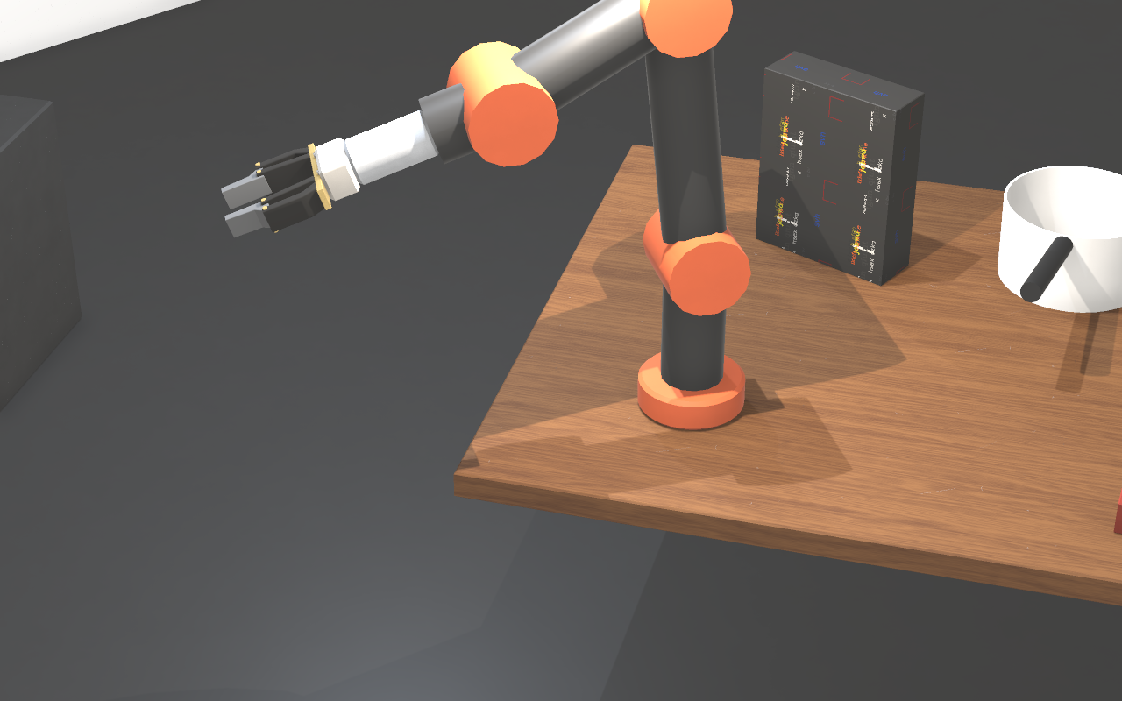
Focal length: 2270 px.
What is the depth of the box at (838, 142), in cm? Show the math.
Actual size ≈ 22.9 cm
Opposite edges: (827, 265), (846, 68)
Size in pixels = √((846 - 827)² + (265 - 68)²) = 198 px
Depth = focal length · actual size / size in pixels = 2270 · 22.9 / 198 = 262.5 cm
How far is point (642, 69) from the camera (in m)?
4.490
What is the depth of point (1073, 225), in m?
2.638
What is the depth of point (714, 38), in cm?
209.3
